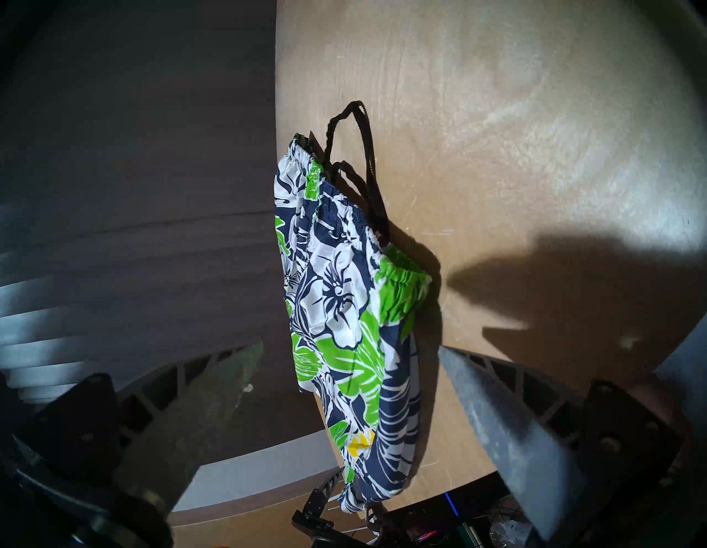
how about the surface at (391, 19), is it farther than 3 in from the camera yes
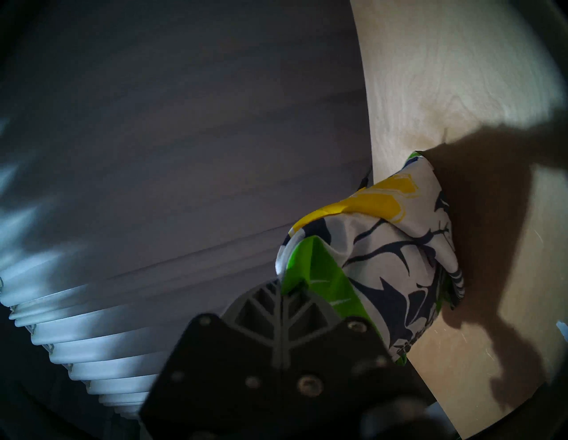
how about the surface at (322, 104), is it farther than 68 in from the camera no
